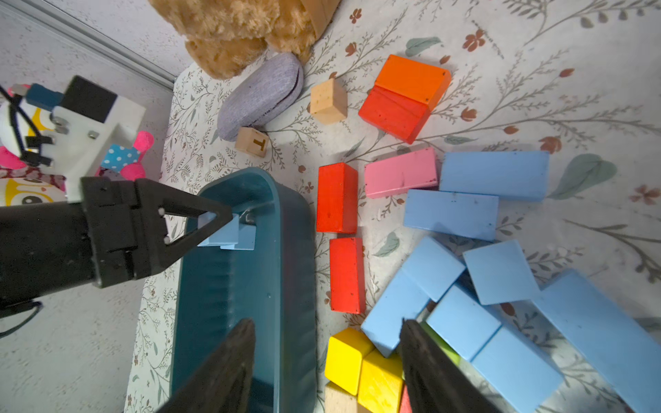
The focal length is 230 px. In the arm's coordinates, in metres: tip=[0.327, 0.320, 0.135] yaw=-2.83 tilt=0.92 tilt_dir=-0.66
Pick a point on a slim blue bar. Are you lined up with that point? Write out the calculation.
Slim blue bar: at (510, 175)
Going straight down, the gripper lands at: (410, 303)
Gap right in the picture ≈ 0.073 m
Gap up in the picture ≈ 0.080 m
Picture right, in the arm's axes = (cos(yaw), sin(yaw)) = (cos(-2.83), sin(-2.83)) = (-0.952, -0.307)
Picture up, in the arm's axes = (-sin(yaw), cos(yaw)) = (0.307, -0.952)
Move = gap right * picture right + gap up * picture up = 0.073 * (-0.952, -0.307) + 0.080 * (0.307, -0.952) = (-0.045, -0.099) m
Target = tip + move = (0.327, 0.320) + (-0.045, -0.099) = (0.282, 0.221) m
Length of the move = sqrt((-0.045)^2 + (-0.099)^2) = 0.109 m
Lined up (within 0.02 m)? 0.109 >= 0.02, so no
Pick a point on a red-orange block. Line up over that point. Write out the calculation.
Red-orange block: at (347, 268)
Going straight down, the gripper lands at: (410, 303)
Gap right in the picture ≈ -0.052 m
Gap up in the picture ≈ 0.023 m
Picture right, in the arm's axes = (cos(yaw), sin(yaw)) = (cos(-2.83), sin(-2.83)) = (-0.952, -0.307)
Picture up, in the arm's axes = (-sin(yaw), cos(yaw)) = (0.307, -0.952)
Move = gap right * picture right + gap up * picture up = -0.052 * (-0.952, -0.307) + 0.023 * (0.307, -0.952) = (0.057, -0.006) m
Target = tip + move = (0.327, 0.320) + (0.057, -0.006) = (0.384, 0.314) m
Length of the move = sqrt(0.057^2 + (-0.006)^2) = 0.057 m
Lined up before moving (within 0.02 m)? 0.057 >= 0.02, so no
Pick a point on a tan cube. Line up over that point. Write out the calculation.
Tan cube: at (327, 93)
Going straight down, the gripper lands at: (410, 303)
Gap right in the picture ≈ -0.060 m
Gap up in the picture ≈ 0.185 m
Picture right, in the arm's axes = (cos(yaw), sin(yaw)) = (cos(-2.83), sin(-2.83)) = (-0.952, -0.307)
Picture up, in the arm's axes = (-sin(yaw), cos(yaw)) = (0.307, -0.952)
Move = gap right * picture right + gap up * picture up = -0.060 * (-0.952, -0.307) + 0.185 * (0.307, -0.952) = (0.114, -0.158) m
Target = tip + move = (0.327, 0.320) + (0.114, -0.158) = (0.441, 0.162) m
Length of the move = sqrt(0.114^2 + (-0.158)^2) = 0.195 m
Lined up before moving (within 0.02 m)? 0.195 >= 0.02, so no
